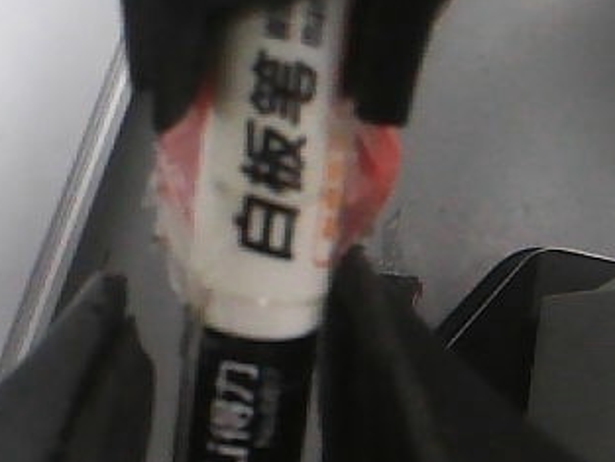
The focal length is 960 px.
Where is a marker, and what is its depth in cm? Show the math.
Pixel: (252, 254)
Opposite edges: (185, 299), (319, 321)
Span in the image = √((319 − 185)² + (321 − 299)²) = 136 px
Physical span ≈ 1.5 cm
Distance = focal length × physical span / span in the image = 960 × 1.5 / 136 = 10.6 cm
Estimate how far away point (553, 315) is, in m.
0.890
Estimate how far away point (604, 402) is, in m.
0.742
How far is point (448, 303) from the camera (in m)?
1.197
